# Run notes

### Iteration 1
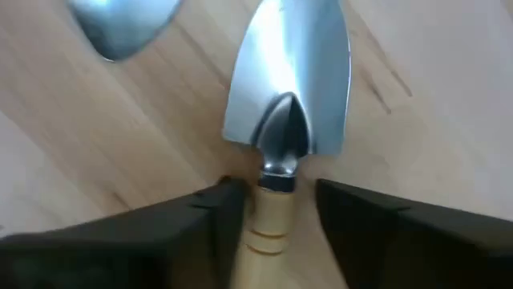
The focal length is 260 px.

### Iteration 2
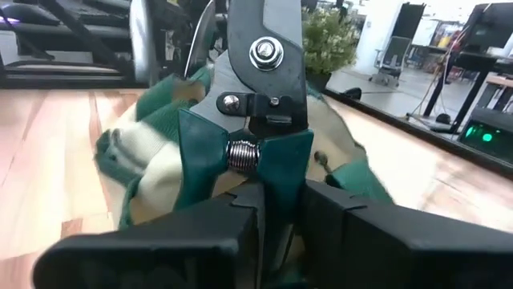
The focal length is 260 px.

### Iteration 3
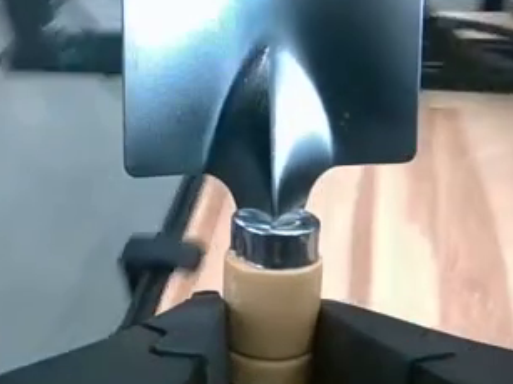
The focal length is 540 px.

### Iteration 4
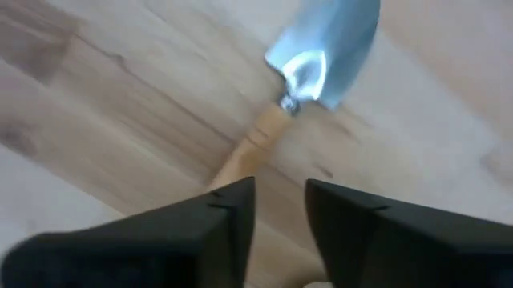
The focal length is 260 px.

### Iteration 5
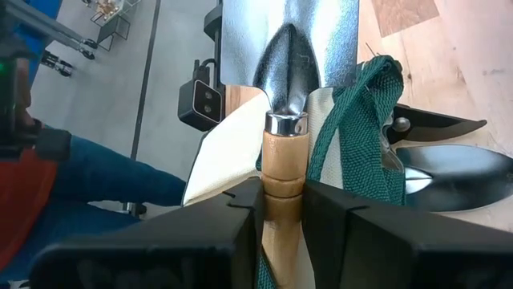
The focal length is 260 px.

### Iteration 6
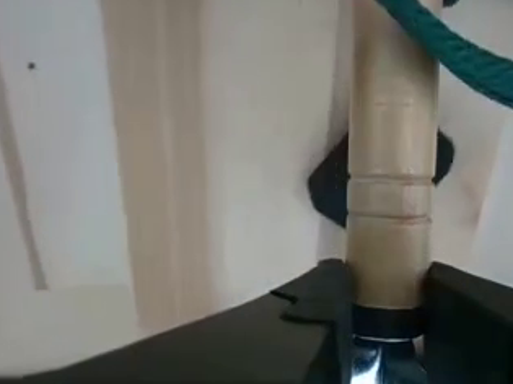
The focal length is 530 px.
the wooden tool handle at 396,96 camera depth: 9.4 cm
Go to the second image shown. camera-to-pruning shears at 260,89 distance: 10.5 cm
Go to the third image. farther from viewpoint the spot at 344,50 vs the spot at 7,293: the spot at 7,293
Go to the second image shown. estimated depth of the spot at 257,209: 6.5 cm
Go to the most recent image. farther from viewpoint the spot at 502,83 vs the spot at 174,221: the spot at 174,221
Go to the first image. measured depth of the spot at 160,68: 9.2 cm
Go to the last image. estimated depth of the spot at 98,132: 21.9 cm
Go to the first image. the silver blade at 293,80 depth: 8.9 cm
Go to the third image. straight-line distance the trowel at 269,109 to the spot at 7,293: 154.9 cm
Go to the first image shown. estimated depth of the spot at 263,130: 9.3 cm
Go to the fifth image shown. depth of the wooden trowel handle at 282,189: 9.3 cm
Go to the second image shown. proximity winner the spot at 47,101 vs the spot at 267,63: the spot at 267,63
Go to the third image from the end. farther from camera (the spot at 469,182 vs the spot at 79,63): the spot at 469,182
